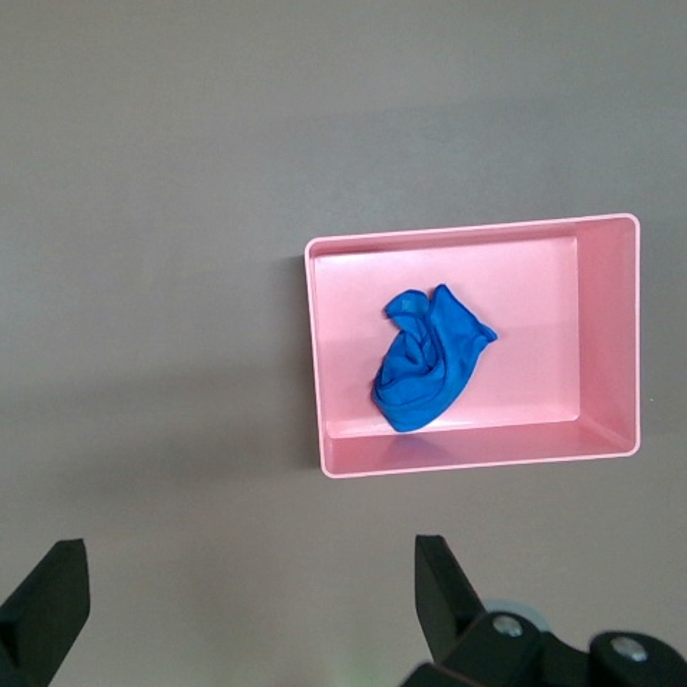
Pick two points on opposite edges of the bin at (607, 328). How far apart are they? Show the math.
True size ≈ 33.2 cm
Opposite edges: (314, 358), (638, 334)
Apparent size = √((638 − 314)² + (358 − 334)²) = 325 px
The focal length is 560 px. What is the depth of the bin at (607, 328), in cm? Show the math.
Depth = focal length × true size / apparent size = 560 × 33.2 / 325 = 57.2 cm
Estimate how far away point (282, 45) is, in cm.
59.1
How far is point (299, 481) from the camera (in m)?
0.663
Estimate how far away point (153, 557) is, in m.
0.682
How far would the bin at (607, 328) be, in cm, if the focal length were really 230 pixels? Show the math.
Depth = focal length × true size / apparent size = 230 × 33.2 / 325 = 23.5 cm
